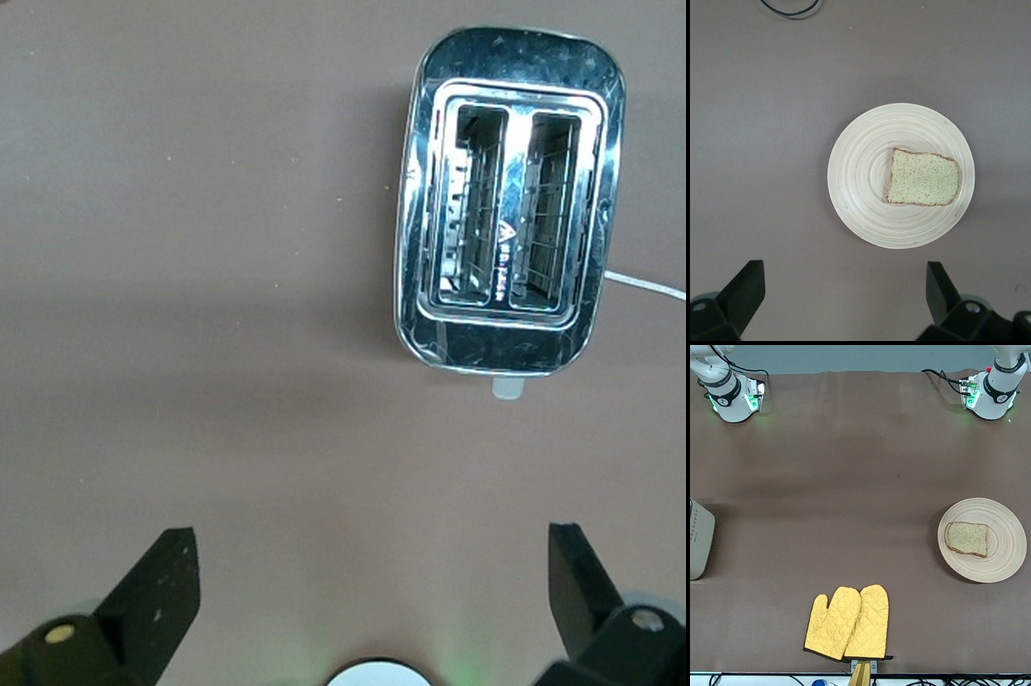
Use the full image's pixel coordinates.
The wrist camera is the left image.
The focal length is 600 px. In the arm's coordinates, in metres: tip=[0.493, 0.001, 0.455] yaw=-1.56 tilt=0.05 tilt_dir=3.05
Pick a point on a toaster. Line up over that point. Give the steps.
Toaster: pixel (509, 242)
Where the gripper would land: (396, 334)
Offset right in the picture ≈ 0.084 m
Offset up in the picture ≈ 0.068 m
Picture right, in the arm's axes = (cos(yaw), sin(yaw)) = (cos(-1.56), sin(-1.56)) = (0.011, -1.000)
Picture up, in the arm's axes = (-sin(yaw), cos(yaw)) = (1.000, 0.011)
Move = offset right · picture right + offset up · picture up = 0.084 · (0.011, -1.000) + 0.068 · (1.000, 0.011) = (0.069, -0.083) m
Target = tip + move = (0.493, 0.001) + (0.069, -0.083) = (0.562, -0.082) m
Length of the move = √(0.069² + (-0.083)²) = 0.108 m
Already lined up (within 0.02 m)? 0.108 ≥ 0.02, so no
